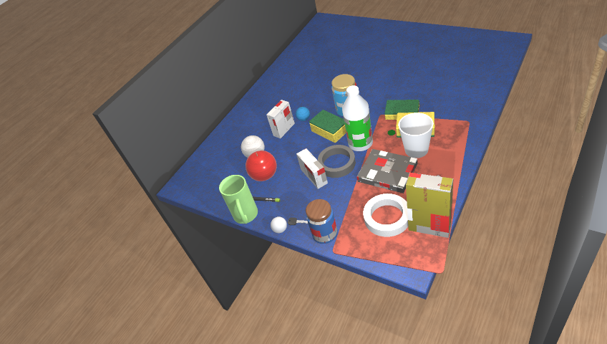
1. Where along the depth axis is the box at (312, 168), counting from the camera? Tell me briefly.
121 centimetres from the camera.
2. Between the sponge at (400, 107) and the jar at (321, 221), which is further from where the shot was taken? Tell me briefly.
Probably the sponge.
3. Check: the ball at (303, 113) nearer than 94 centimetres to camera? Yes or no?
no
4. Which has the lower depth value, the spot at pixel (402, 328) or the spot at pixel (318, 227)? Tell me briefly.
Pretty sure it's the spot at pixel (318, 227).
